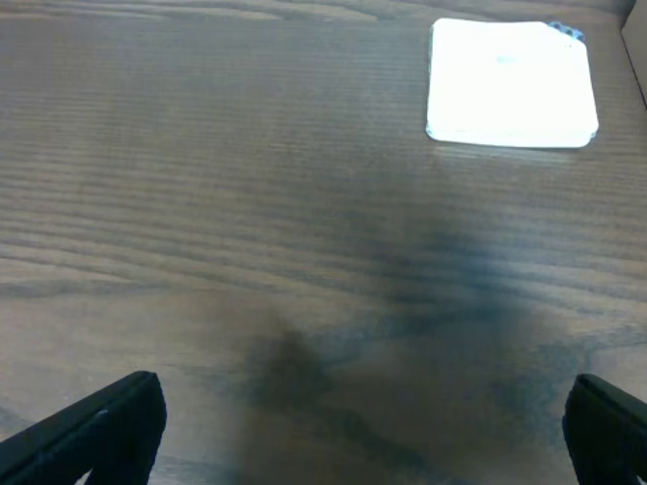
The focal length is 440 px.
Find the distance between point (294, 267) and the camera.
approximately 19.7 centimeters
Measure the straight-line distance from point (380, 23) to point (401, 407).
approximately 21.9 centimeters
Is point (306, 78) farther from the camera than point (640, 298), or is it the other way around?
point (306, 78)
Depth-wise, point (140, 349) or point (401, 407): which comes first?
point (401, 407)
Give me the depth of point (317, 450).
approximately 16.3 centimeters
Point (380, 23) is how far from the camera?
approximately 26.3 centimeters
